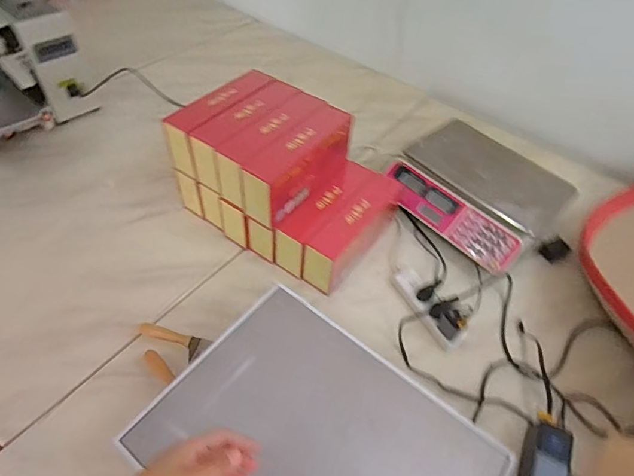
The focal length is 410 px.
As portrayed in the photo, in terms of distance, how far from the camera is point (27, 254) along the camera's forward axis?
923mm

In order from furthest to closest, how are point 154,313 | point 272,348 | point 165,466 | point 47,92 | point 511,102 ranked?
point 511,102 > point 47,92 > point 154,313 > point 272,348 > point 165,466

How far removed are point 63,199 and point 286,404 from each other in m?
0.795

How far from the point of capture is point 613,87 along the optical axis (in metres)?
1.149

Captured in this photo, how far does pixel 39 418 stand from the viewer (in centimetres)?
65.3

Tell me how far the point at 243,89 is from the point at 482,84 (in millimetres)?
855

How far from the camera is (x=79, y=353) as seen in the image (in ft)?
2.394

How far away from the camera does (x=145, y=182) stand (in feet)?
3.347

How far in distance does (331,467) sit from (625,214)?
1080 millimetres

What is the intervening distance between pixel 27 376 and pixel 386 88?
1213mm

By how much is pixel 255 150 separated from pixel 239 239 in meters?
0.221

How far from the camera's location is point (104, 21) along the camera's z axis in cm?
128.7

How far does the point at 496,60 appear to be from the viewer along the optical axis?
128.6 cm

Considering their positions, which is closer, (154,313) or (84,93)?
(154,313)

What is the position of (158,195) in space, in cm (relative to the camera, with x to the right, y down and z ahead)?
(-38.4, -10.3, 99.2)

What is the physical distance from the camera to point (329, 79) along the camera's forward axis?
133.4 cm

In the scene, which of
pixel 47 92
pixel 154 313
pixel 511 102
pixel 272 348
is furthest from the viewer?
pixel 511 102

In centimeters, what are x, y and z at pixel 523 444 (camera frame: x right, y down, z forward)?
(33.2, 33.2, 66.2)

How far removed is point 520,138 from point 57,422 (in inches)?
55.13

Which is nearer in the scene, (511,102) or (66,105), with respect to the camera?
(66,105)

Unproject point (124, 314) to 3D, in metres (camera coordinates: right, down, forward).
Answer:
(-0.367, 0.147, 0.784)

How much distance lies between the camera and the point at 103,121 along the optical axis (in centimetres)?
113.3

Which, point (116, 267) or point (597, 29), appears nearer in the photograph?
point (116, 267)
